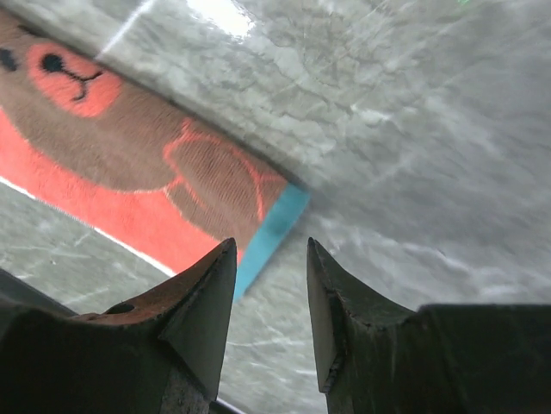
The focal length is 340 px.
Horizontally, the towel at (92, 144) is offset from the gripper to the left.
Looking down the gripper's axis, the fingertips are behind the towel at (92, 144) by 6.7 cm.
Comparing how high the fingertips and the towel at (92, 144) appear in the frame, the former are lower.
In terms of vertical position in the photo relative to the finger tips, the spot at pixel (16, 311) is further down.
